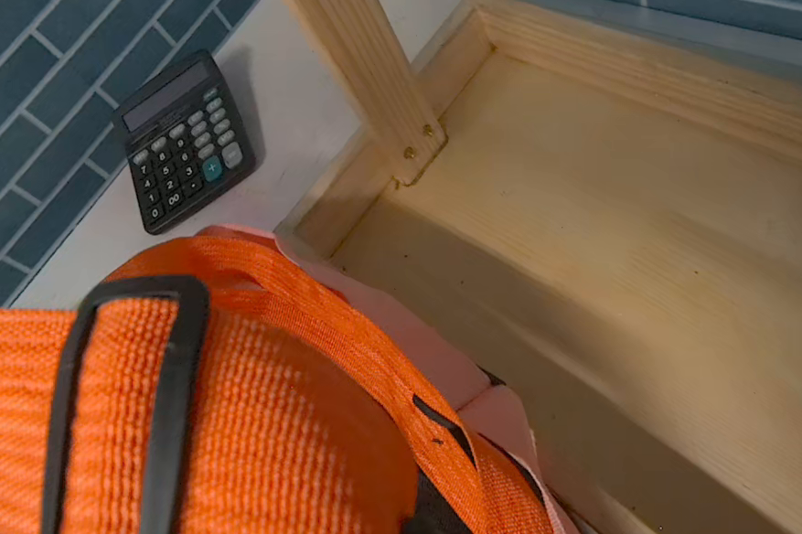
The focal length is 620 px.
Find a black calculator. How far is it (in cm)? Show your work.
Location: (190, 156)
Edge pixels: (129, 165), (239, 114)
Apparent size = sqrt((239 - 129)**2 + (165 - 114)**2) = 121 px
Physical size ~ 11.8 cm
Distance from the camera = focal length * physical size / apparent size = 620 * 11.8 / 121 = 60.5 cm
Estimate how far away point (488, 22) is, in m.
0.461
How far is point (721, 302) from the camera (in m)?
0.337
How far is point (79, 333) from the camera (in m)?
0.099
